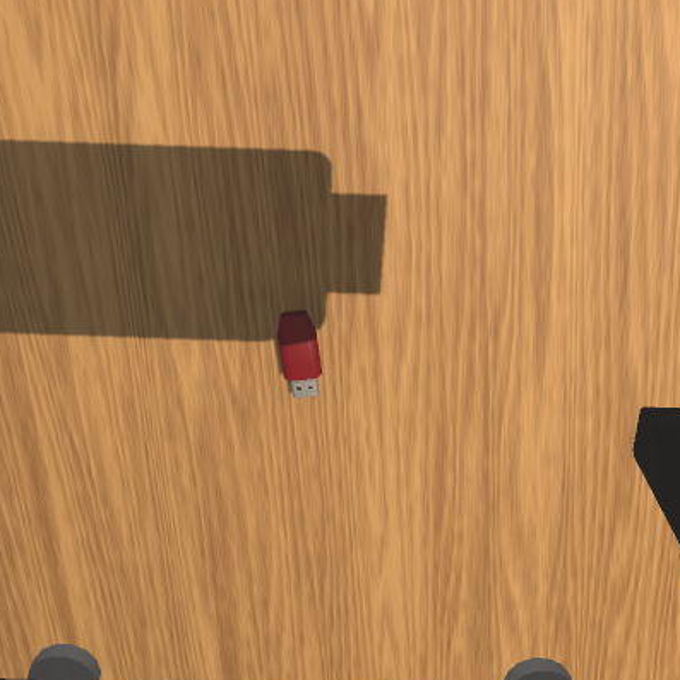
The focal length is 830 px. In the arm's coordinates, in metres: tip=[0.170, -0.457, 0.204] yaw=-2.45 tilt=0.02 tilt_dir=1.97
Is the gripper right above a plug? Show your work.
Plug: at (298, 351)
Spot straight below the gripper: (320, 206)
Error right in the image ≈ -0.005 m
Error up in the image ≈ -0.044 m
Image right, in the arm's axes = (cos(yaw), sin(yaw)) = (cos(-2.45), sin(-2.45)) = (-0.770, -0.638)
Image up, in the arm's axes = (-sin(yaw), cos(yaw)) = (0.638, -0.770)
Move = error right · image right + error up · image up = -0.005 · (-0.770, -0.638) + (-0.044) · (0.638, -0.770) = (-0.024, 0.037) m
New position = tip + move = (0.170, -0.457) + (-0.024, 0.037) = (0.146, -0.420) m
Length of the move = √((-0.024)² + 0.037²) = 0.044 m
Lined up (within 0.02 m)? 0.044 ≥ 0.02, so no
